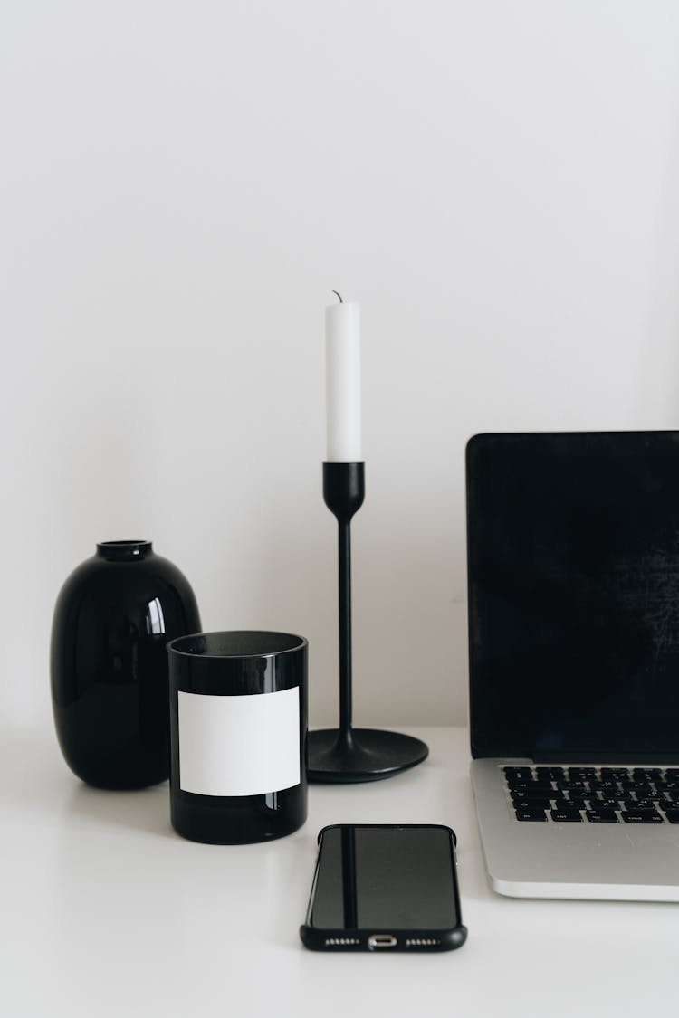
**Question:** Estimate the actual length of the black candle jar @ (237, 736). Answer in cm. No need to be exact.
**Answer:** 11 cm

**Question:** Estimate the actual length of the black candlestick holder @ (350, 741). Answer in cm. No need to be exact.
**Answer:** 20 cm

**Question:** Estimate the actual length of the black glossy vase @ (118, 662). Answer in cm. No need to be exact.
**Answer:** 15 cm

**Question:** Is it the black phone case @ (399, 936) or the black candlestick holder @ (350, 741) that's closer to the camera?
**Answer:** the black phone case

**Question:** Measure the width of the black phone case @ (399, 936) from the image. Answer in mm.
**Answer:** 73 mm

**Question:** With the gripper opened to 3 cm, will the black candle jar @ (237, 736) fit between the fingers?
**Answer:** no

